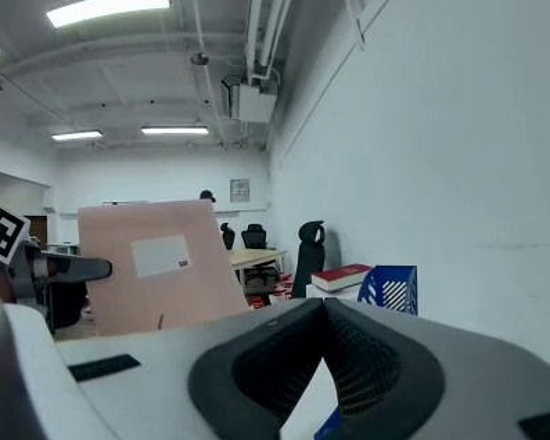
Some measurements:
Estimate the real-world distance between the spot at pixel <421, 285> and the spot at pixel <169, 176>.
around 5.24 m
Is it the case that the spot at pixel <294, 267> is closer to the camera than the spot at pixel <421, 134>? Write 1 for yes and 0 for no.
0
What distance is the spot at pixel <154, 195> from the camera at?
around 4.73 m
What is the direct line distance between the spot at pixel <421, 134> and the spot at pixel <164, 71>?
around 3.70 m
